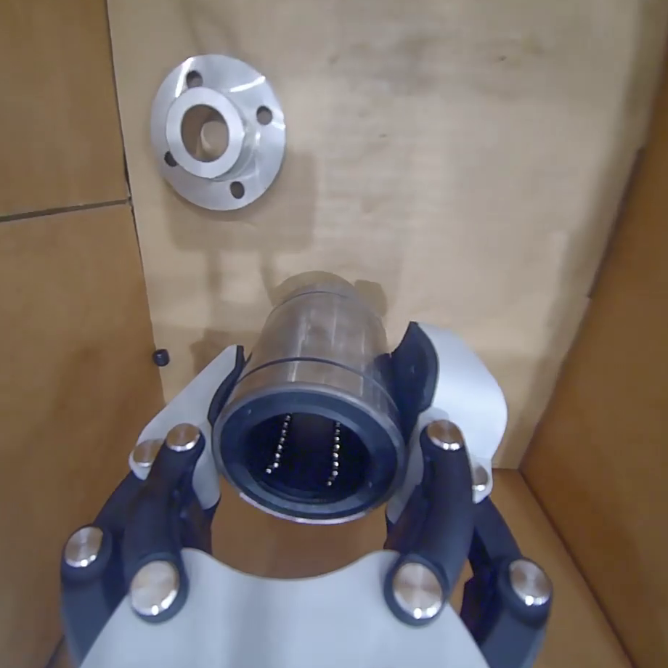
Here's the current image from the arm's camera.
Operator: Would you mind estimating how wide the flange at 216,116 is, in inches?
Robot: roughly 2.1 in
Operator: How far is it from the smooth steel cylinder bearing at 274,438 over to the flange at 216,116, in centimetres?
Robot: roughly 12.2 cm
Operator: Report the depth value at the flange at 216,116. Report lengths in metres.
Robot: roughly 0.131 m
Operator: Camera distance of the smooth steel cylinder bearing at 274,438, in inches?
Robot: roughly 4.3 in
